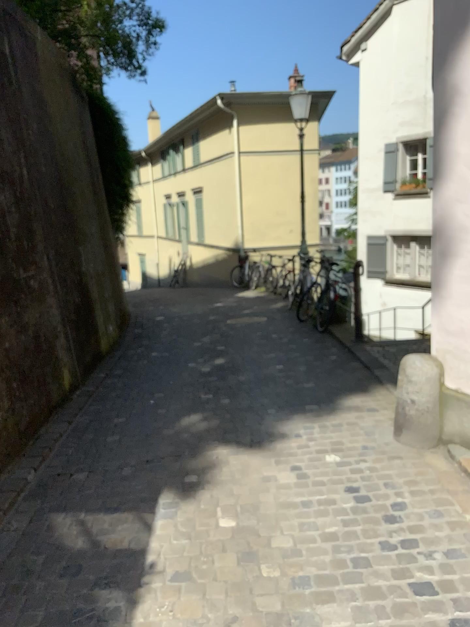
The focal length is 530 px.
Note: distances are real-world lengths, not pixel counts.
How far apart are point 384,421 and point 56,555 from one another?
232 centimetres

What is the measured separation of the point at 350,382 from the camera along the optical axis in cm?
475

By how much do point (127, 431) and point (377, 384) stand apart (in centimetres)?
217

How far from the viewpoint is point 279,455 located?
130 inches

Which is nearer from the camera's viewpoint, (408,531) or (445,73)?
(408,531)

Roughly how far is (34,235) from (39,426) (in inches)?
66.2

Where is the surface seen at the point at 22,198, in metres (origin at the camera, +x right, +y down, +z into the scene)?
(-1.78, -0.94, 4.40)

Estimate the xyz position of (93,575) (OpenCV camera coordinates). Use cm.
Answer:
(-61, 113, 227)

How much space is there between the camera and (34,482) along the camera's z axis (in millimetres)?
3205

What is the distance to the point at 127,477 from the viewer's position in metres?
3.18

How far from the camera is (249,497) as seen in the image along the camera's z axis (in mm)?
2820

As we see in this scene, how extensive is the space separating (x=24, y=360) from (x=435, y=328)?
112 inches

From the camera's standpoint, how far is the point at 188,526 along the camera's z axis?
259 centimetres

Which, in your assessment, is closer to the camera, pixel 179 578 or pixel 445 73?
pixel 179 578

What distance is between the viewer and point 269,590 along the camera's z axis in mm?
2096

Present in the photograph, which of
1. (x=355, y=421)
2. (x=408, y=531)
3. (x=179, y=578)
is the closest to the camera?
(x=179, y=578)

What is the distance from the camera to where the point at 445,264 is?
10.1 ft

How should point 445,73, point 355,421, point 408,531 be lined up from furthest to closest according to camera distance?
point 355,421
point 445,73
point 408,531

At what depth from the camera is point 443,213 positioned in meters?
3.07

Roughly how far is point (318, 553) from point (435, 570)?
0.48 meters

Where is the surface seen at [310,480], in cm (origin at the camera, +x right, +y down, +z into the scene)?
(42, 94, 295)

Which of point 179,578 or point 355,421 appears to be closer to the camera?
point 179,578

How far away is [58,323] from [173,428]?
168 cm
